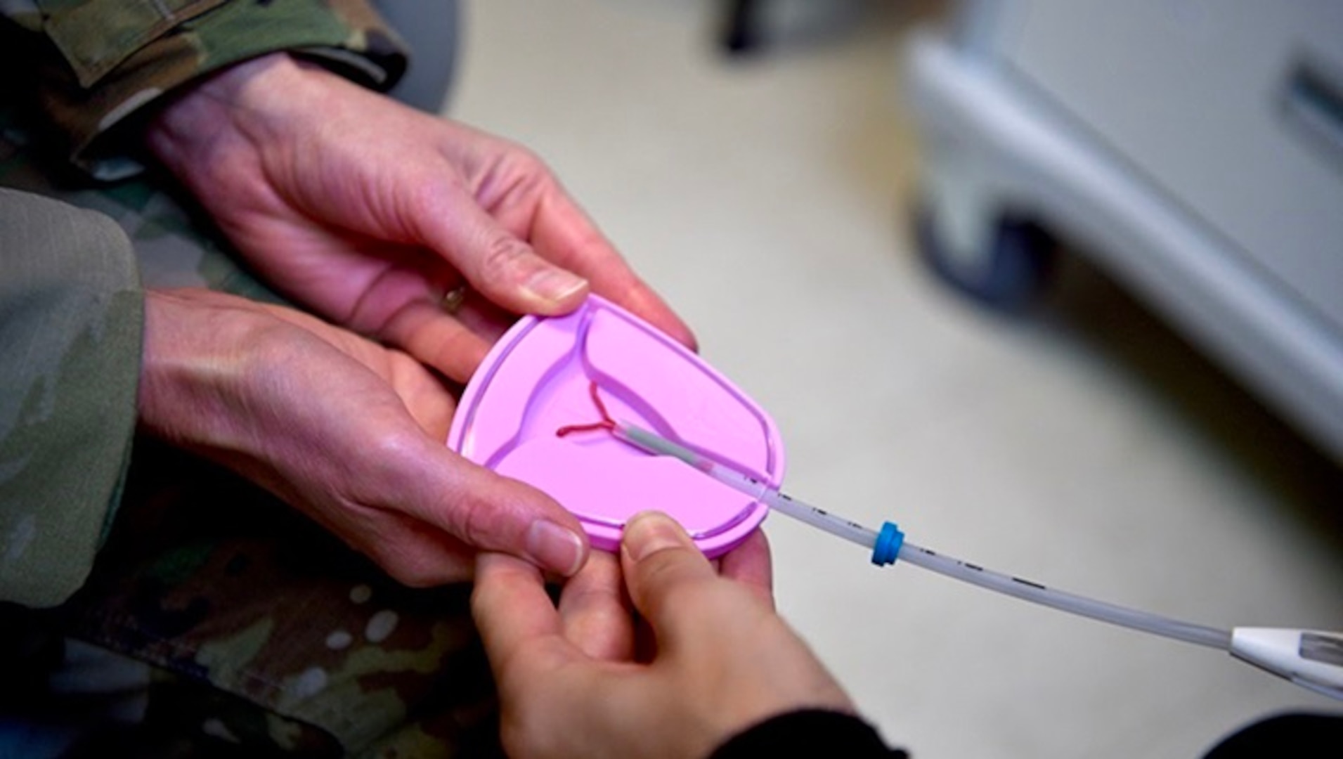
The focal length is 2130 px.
[request] Say the depth of the black rubber wheel at (998, 263). Use millimeters. Number only.
[reply] 1084
[request] If you measured straight from the pink model case lid at (630, 393) to the black rubber wheel at (998, 263) with a ruler, what would you get? Use millimeters. Number only.
[reply] 474
